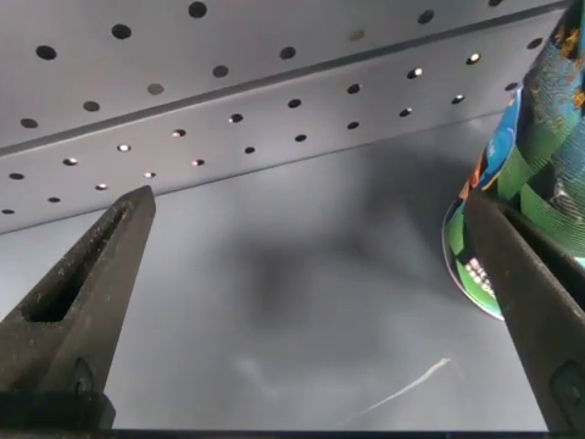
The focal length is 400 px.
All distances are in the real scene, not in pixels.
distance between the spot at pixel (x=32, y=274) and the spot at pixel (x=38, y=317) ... 133 millimeters.
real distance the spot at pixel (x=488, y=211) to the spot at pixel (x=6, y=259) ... 214 millimeters.
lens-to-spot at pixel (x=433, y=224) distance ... 172 millimeters.
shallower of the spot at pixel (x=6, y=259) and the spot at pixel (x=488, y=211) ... The spot at pixel (x=488, y=211).
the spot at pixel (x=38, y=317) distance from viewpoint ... 77 millimeters.
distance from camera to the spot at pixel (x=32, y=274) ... 186 millimeters.
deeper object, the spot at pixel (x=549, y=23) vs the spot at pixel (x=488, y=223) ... The spot at pixel (x=549, y=23).
